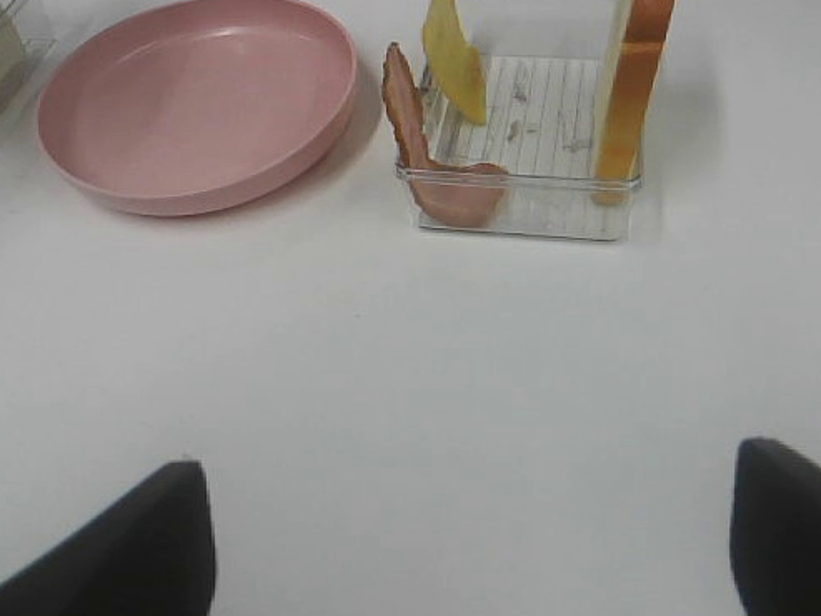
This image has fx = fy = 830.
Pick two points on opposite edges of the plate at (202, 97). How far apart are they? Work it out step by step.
True span ~ 20.0 cm
Opposite edges: (38, 136), (359, 77)
Apparent span = sqrt((359 - 38)**2 + (136 - 77)**2) = 326 px
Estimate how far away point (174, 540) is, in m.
0.104
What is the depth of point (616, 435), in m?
0.394
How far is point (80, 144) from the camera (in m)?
0.537
